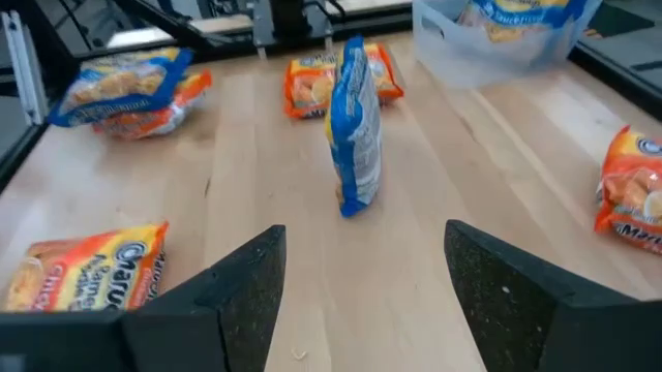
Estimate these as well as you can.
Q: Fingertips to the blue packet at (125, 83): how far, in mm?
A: 372 mm
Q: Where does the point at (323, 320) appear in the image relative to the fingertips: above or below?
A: below
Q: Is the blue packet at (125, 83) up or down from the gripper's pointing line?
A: up
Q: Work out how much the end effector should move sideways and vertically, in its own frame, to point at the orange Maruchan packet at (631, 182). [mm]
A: right: 223 mm, down: 33 mm
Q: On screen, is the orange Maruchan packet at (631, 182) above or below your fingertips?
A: above
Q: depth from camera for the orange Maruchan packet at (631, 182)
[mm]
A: 261 mm
